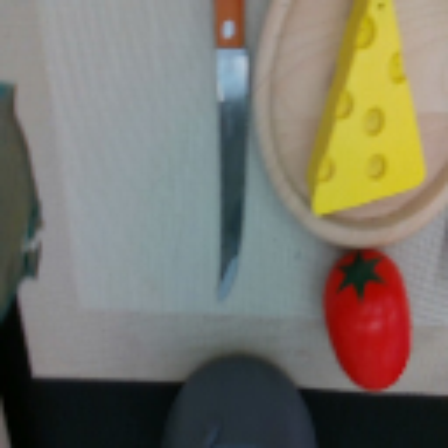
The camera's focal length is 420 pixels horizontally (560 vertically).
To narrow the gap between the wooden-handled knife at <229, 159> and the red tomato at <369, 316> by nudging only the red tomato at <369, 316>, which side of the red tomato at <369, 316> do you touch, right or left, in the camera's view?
Right
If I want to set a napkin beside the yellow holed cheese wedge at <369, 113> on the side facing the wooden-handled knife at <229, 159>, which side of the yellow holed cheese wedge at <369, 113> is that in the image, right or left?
Left
